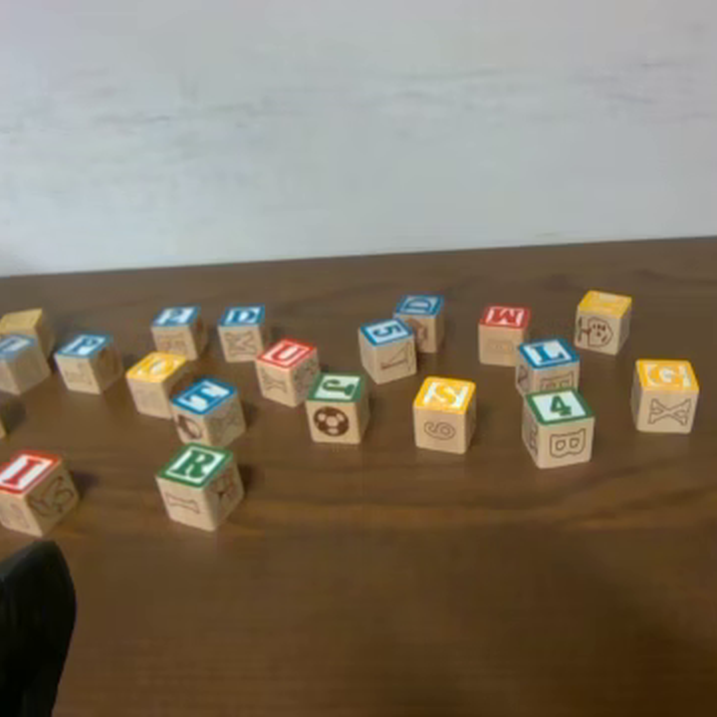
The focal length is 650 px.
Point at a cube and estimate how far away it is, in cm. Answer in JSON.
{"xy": [200, 480], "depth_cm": 32.0}
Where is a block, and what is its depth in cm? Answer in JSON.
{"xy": [30, 490], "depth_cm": 32.7}
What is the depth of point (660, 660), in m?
0.252
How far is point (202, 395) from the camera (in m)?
0.382
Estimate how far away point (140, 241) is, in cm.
63.0
